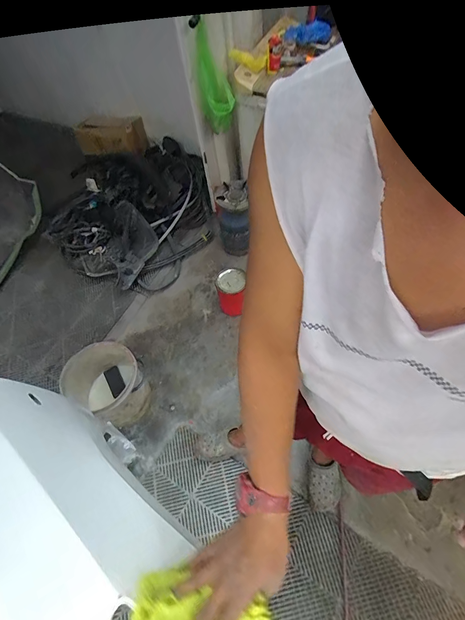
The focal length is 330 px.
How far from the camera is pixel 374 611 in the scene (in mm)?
1099

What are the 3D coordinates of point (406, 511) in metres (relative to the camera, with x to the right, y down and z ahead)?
(0.636, 0.735, 1.220)

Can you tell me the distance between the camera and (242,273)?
1.67 m

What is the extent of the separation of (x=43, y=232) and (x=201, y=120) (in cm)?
123.4

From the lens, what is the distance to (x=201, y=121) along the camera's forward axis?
5.215 feet

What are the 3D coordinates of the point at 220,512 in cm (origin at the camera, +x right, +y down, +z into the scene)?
(-4.5, 77.7, 127.7)

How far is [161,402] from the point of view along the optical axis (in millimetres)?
1534

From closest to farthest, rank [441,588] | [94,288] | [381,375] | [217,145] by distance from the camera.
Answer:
[381,375]
[441,588]
[217,145]
[94,288]

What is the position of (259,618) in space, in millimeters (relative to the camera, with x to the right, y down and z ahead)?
(34, 382, 413)

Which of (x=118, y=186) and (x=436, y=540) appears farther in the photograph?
(x=118, y=186)

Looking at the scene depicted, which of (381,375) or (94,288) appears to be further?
(94,288)

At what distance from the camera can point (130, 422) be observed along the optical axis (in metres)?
1.48

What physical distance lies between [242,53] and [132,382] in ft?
4.80

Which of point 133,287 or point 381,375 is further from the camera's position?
point 133,287

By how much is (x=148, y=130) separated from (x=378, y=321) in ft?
8.71

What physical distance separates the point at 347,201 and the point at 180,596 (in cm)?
51.3

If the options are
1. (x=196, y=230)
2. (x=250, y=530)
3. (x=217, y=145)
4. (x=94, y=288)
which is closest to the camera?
(x=250, y=530)

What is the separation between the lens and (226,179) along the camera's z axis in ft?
5.92

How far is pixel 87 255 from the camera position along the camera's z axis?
1986 millimetres

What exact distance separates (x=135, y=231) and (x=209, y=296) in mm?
643

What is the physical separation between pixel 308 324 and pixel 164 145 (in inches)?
98.62

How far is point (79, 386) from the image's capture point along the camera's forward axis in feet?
4.45

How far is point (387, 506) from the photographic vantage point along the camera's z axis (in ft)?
4.04
